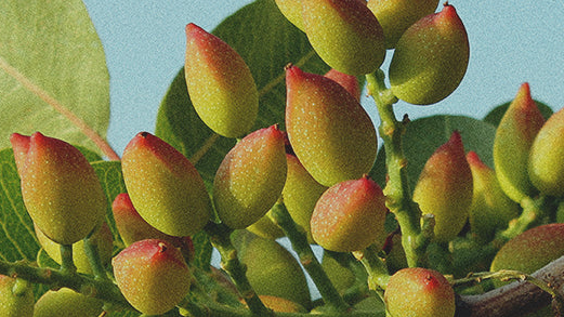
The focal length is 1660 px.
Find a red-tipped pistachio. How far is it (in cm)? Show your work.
Pixel: (327, 127)
Edges: (289, 67), (357, 175)
Size in pixels = √((357 - 289)² + (175 - 67)²) = 128 px
Actual size ≈ 2.1 cm
Depth = focal length × actual size / size in pixels = 1660 × 2.1 / 128 = 27.2 cm
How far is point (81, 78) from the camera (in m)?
0.34
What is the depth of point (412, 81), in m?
0.29
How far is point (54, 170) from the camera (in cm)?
26.3
